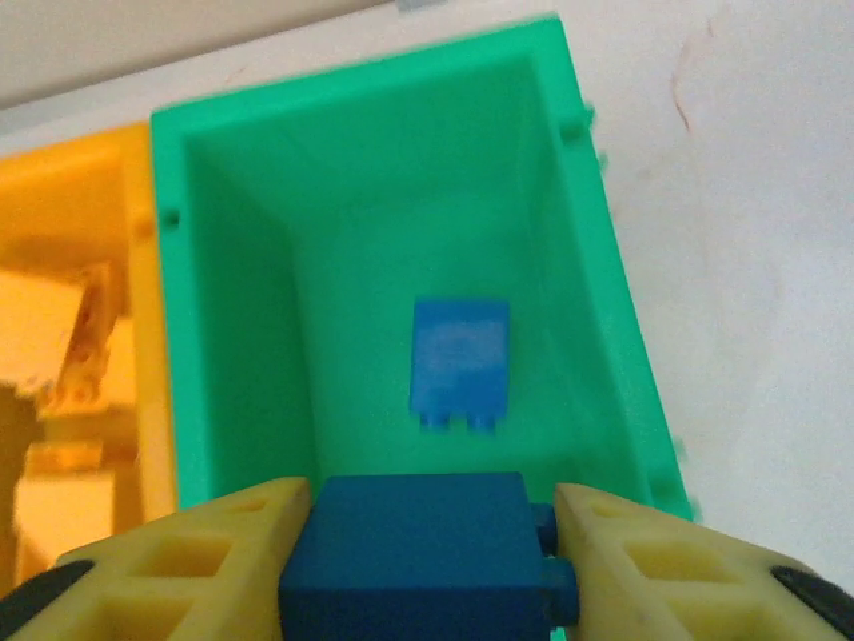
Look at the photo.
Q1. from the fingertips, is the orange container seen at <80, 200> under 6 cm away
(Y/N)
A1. N

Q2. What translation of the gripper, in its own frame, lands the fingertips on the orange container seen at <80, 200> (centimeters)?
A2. 11.6 to the left, 3.0 up, 10.2 forward

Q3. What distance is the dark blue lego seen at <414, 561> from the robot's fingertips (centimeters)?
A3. 2.1

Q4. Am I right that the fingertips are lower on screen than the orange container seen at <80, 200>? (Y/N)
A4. Y

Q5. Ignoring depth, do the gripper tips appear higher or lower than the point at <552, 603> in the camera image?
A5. higher

